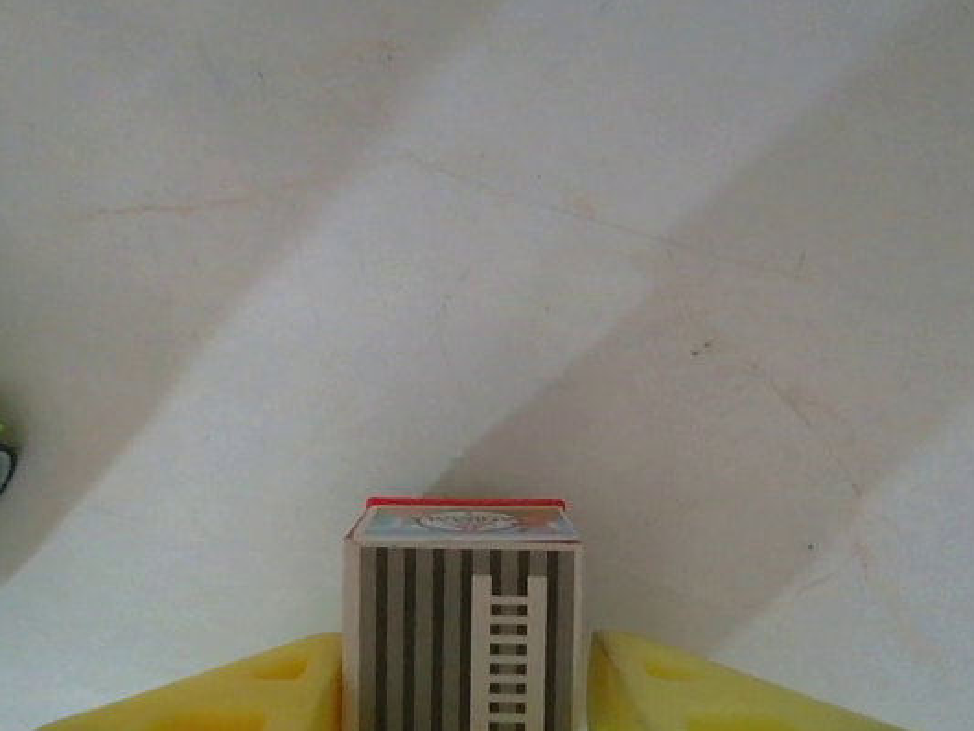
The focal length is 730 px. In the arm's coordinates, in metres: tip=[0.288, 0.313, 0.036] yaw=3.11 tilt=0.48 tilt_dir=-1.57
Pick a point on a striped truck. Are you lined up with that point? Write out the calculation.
Striped truck: pixel (464, 652)
Where the gripper would land: (476, 669)
Gap right in the picture ≈ -0.001 m
Gap up in the picture ≈ 0.008 m
Picture right, in the arm's axes = (cos(yaw), sin(yaw)) = (cos(3.11), sin(3.11)) = (-1.000, 0.032)
Picture up, in the arm's axes = (-sin(yaw), cos(yaw)) = (-0.032, -1.000)
Move = gap right × picture right + gap up × picture up = -0.001 × (-1.000, 0.032) + 0.008 × (-0.032, -1.000) = (0.001, -0.008) m
Target = tip + move = (0.288, 0.313) + (0.001, -0.008) = (0.289, 0.305) m
Length of the move = √(0.001² + (-0.008)²) = 0.008 m
Lined up (within 0.02 m)? 0.008 < 0.02, so yes
